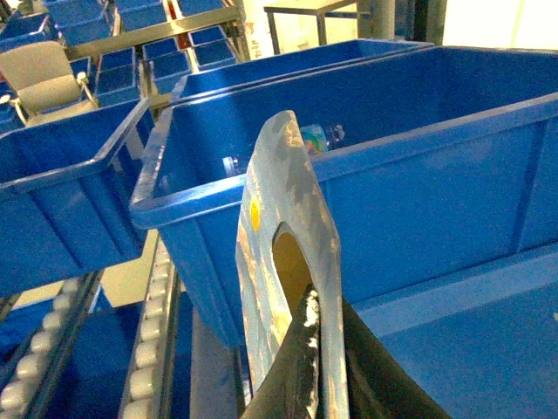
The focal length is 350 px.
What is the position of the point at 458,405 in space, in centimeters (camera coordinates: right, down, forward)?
(13.5, 15.1, 27.5)

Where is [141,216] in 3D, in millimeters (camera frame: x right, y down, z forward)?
(-100, 1, 237)

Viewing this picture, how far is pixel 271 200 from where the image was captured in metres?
0.117

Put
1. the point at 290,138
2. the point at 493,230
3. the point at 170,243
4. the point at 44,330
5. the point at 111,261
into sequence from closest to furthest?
1. the point at 290,138
2. the point at 170,243
3. the point at 493,230
4. the point at 44,330
5. the point at 111,261

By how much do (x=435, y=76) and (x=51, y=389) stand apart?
737mm

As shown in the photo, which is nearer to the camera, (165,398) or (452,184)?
(452,184)

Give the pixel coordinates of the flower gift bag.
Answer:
(288,263)

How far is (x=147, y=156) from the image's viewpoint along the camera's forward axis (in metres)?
0.344

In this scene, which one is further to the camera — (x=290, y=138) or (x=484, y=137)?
(x=484, y=137)

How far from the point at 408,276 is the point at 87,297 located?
0.478 meters

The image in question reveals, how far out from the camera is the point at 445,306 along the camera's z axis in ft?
1.119

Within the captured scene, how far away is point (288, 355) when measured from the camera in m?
0.070

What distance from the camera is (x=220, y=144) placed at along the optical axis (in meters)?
0.589

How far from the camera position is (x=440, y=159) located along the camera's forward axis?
0.911 ft

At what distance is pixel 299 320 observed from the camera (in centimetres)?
7.8

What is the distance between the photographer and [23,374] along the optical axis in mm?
398
